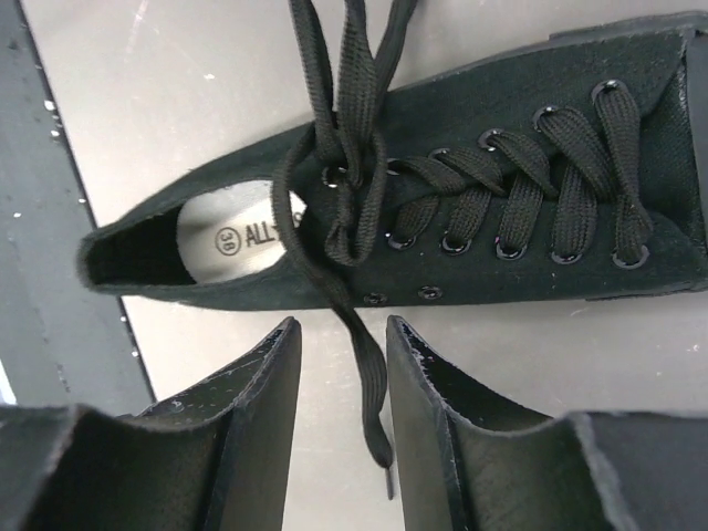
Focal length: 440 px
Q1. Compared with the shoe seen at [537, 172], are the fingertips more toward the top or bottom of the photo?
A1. bottom

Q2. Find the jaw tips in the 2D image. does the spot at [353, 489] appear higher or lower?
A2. lower

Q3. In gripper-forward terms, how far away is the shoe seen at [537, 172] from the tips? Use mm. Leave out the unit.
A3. 18

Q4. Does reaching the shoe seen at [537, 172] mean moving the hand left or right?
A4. right

